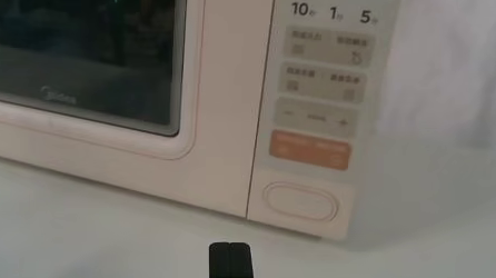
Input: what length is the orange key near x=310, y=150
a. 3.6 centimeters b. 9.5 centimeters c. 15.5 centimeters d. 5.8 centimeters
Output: d. 5.8 centimeters
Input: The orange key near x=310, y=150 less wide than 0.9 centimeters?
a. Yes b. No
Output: b. No
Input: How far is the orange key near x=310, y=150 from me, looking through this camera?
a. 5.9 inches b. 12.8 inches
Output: b. 12.8 inches
